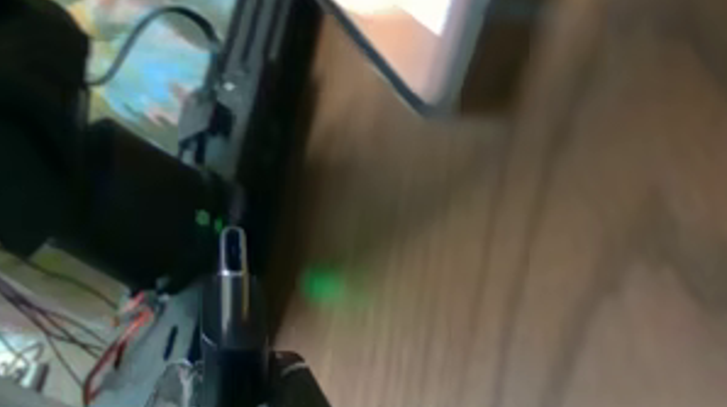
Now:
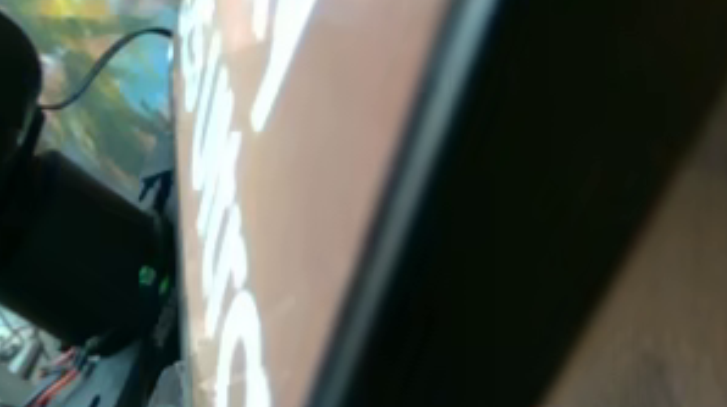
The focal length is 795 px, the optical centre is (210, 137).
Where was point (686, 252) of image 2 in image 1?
[666, 107]
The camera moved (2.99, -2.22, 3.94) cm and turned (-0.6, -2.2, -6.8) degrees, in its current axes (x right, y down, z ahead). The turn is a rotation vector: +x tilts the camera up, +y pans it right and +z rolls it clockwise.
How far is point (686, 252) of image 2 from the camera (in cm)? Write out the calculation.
Match in image 1: (666, 107)
Lens distortion: small
Without the rotation = (666, 107) rotated by (0.6, 2.2, 6.8) degrees = (708, 155)
Shift in y = 155 − 252 = -97 px
Pixels from centre = 155 − 137 = 18 px
Depth = (focal length × move down − pixels from centre × move ahead) / shift = (795 × (-2.22) − 18 × 3.94) / (-97) = (-1764.9 − 70.92) / (-97) = -1835.82 / (-97) = 18.9 cm
